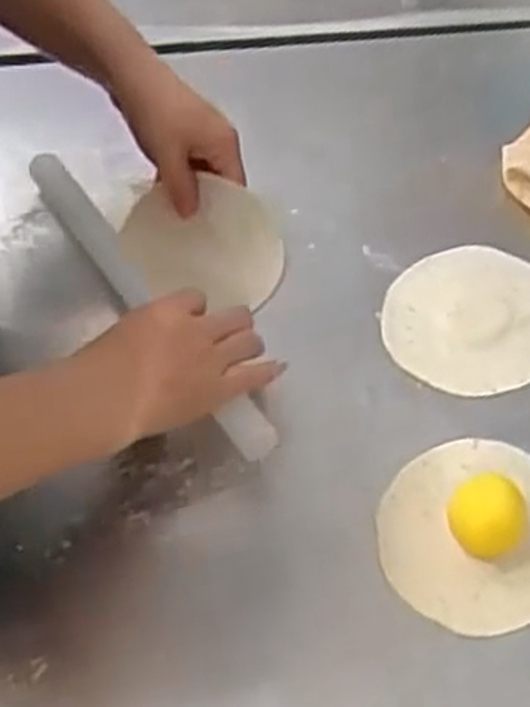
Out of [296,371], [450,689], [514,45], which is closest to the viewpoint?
[450,689]

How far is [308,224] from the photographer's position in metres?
0.789

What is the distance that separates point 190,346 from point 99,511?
5.11 inches

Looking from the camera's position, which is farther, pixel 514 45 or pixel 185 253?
pixel 514 45

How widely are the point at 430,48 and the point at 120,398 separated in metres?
0.533

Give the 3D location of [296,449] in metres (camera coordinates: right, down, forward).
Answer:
(0.023, 0.069, 0.702)

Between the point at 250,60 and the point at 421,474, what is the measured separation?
1.505 feet

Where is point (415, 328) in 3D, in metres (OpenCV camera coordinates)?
(0.114, -0.018, 0.736)

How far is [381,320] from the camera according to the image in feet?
2.420

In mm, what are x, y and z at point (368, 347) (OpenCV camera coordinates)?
(77, -4, 728)

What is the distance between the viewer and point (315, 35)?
3.051 feet

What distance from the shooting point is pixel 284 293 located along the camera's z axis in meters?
0.764

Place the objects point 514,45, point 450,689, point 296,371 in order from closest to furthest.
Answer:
1. point 450,689
2. point 296,371
3. point 514,45

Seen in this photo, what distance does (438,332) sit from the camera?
732mm

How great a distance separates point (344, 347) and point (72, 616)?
0.266 metres

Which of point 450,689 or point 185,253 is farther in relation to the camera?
point 185,253

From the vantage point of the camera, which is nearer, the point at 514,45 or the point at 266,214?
the point at 266,214

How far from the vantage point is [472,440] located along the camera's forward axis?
67.7 centimetres

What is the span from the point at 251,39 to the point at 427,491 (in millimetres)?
475

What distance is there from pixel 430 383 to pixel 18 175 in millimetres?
370

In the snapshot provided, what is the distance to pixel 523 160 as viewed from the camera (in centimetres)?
80.3

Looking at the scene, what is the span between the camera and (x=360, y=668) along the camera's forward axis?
597 millimetres

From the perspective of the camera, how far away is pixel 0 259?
32.50 inches
